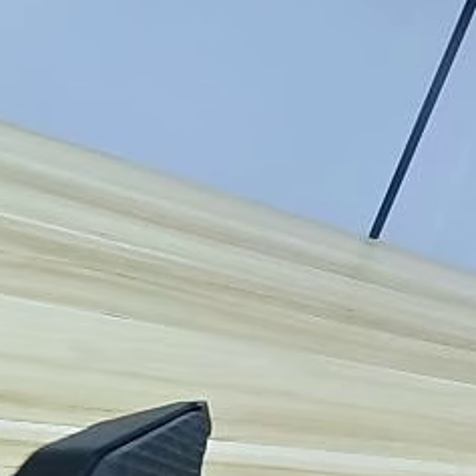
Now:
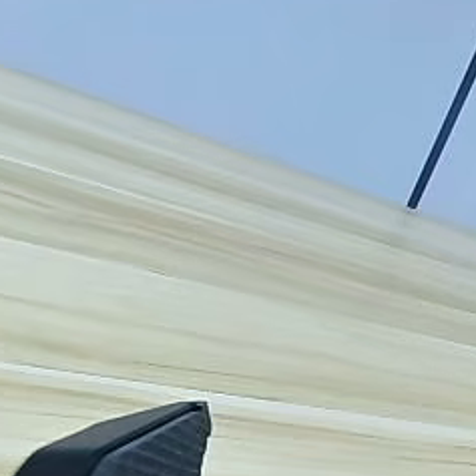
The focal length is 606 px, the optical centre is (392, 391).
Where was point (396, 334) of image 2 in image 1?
[351, 367]
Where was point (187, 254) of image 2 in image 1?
[140, 294]
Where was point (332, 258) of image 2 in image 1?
[289, 292]
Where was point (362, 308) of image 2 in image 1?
[318, 342]
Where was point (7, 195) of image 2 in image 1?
out of view
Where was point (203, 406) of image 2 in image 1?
on the gripper
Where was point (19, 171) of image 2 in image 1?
out of view
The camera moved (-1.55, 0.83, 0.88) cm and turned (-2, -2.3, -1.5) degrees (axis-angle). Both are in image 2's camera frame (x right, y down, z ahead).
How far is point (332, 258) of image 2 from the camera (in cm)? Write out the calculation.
Match in image 1: (289, 292)
Lens distortion: small
Corrected for the turn = (289, 292) rotated by (2, 2.3, 1.5) degrees = (316, 268)
Disparity in x = 316 − 332 = -16 px
Pixels from centre = 316 − 392 = -76 px
Depth = (focal length × move right − pixels from centre × move ahead) ÷ disparity = (606 × (-1.55) − (-76) × 0.88) ÷ (-16) = (-939.3 − (-66.88)) ÷ (-16) = -872.42 ÷ (-16) = 54.5 cm
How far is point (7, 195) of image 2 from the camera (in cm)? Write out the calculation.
Match in image 1: out of view, so can't triangulate
Depth ≈ 39.2 cm
